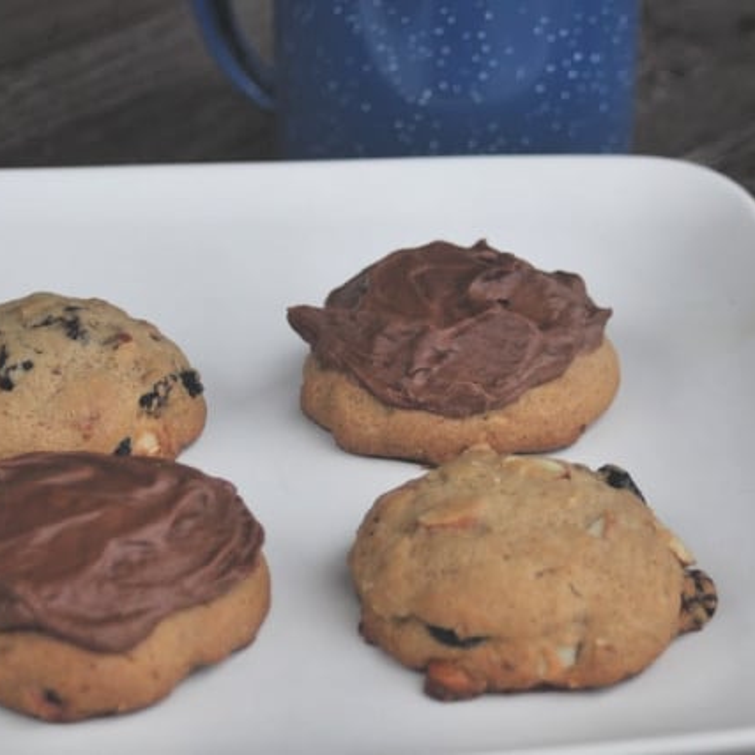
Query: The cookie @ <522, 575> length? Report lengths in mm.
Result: 66 mm
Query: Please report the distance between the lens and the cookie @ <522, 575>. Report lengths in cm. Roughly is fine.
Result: 45 cm
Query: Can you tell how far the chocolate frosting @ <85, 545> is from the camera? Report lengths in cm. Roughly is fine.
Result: 44 cm
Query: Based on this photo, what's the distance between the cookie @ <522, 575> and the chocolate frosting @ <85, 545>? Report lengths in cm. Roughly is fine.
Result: 8 cm
